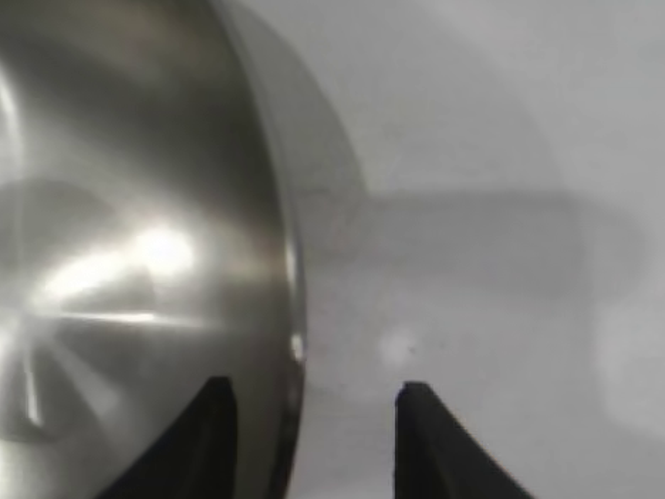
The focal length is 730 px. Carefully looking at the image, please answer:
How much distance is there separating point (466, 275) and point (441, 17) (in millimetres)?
76

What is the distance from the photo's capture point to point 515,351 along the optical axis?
19.9 cm

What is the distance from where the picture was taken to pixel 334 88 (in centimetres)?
21.9

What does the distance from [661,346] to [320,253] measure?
0.310ft

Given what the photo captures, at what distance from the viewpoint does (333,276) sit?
21.3 cm

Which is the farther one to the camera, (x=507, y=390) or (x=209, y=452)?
(x=507, y=390)

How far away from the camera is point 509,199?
0.670ft

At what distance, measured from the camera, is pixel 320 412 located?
20.9 centimetres

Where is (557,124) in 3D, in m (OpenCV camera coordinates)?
(0.062, -0.035, 0.203)

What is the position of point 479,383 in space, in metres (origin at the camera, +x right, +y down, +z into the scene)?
(0.040, 0.036, 0.200)

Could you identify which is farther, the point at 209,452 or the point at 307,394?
the point at 307,394

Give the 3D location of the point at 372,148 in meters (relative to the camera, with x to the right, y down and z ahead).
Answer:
(0.012, -0.030, 0.214)

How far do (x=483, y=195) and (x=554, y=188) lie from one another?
19mm

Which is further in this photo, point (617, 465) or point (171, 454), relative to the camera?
point (617, 465)

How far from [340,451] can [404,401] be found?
0.325 ft

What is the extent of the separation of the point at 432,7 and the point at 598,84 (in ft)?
0.172

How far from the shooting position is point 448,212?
20.8cm

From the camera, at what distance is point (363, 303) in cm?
21.0

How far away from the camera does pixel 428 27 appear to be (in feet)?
0.705

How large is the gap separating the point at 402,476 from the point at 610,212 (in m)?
0.115

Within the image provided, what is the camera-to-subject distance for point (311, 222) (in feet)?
0.710
